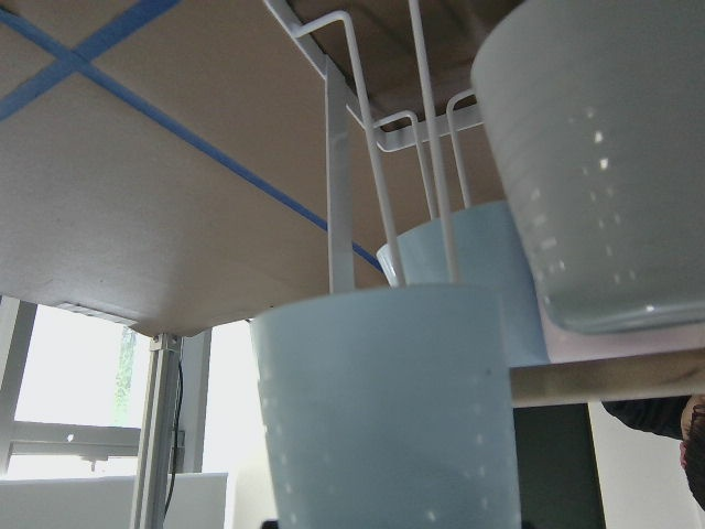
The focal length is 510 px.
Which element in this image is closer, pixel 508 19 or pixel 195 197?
pixel 508 19

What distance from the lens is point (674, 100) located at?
114 mm

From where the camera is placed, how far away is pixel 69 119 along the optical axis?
0.973 ft

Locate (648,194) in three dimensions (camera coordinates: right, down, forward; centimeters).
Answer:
(6.7, -1.6, 11.6)

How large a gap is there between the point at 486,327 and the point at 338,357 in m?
0.034

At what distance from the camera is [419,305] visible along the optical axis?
0.332ft

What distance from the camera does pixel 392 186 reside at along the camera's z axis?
14.89 inches

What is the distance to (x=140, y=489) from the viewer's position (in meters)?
0.648

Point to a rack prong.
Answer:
(424, 164)

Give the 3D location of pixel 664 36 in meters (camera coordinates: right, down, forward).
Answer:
(0.071, -0.051, 0.115)

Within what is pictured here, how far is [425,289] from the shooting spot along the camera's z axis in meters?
0.102

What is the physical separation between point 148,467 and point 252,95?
1.824 ft

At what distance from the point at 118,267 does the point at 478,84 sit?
0.447 meters

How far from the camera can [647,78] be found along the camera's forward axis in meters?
0.116

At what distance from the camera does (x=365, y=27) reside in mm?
240

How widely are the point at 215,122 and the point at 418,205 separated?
0.173 metres

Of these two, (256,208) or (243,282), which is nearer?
(256,208)

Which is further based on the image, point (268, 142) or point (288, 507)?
point (268, 142)
